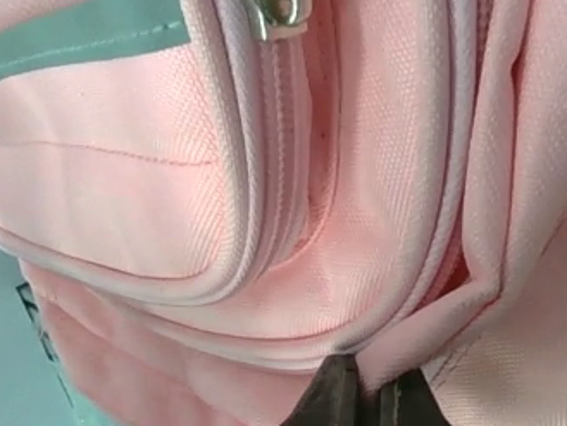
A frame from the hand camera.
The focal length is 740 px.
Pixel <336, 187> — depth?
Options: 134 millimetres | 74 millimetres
134 millimetres
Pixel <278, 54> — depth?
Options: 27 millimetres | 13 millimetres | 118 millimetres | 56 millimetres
118 millimetres
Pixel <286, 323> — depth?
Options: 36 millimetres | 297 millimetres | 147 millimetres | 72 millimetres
147 millimetres
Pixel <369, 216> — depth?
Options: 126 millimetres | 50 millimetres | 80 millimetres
126 millimetres
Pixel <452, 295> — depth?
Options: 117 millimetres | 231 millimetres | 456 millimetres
117 millimetres
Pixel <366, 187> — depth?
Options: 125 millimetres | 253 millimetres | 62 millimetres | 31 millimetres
125 millimetres
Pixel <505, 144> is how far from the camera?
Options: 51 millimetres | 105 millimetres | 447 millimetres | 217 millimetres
105 millimetres
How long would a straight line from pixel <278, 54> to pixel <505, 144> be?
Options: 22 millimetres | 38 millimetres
38 millimetres
